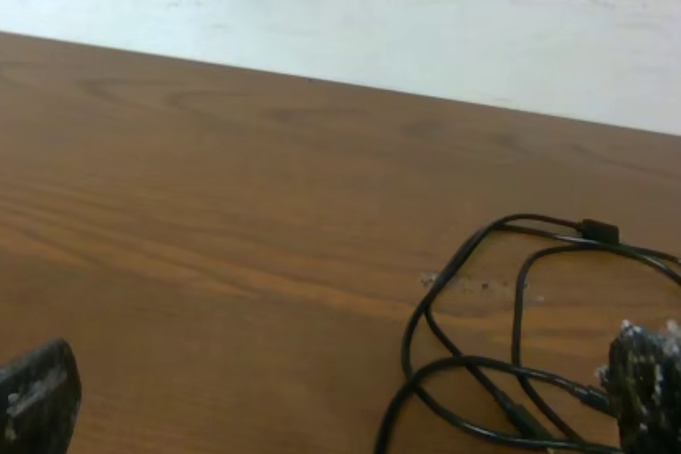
* **the wooden side board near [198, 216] offset left or right of the fingertips:** Left: 9.5 cm
* **remaining gripper advance to the wooden side board:** 26.3 cm
